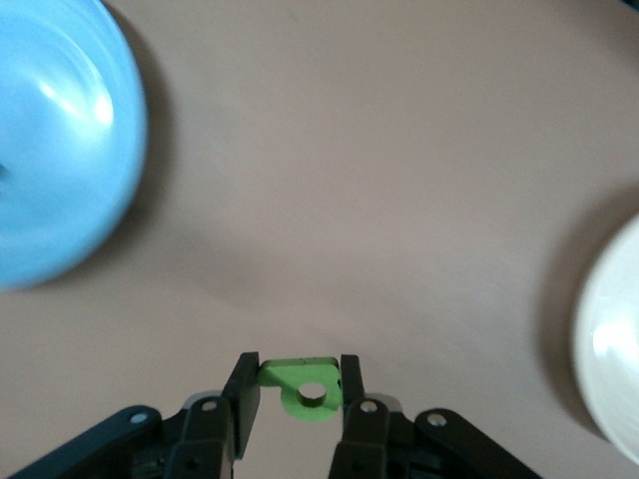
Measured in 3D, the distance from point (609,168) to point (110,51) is 322 millimetres.
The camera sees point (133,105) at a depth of 216 millimetres.
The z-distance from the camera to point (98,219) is 226 millimetres.
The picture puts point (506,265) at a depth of 258 millimetres.
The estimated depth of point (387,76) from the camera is 246 millimetres.
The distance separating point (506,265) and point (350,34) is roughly 182 millimetres.
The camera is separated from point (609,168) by 255 millimetres.
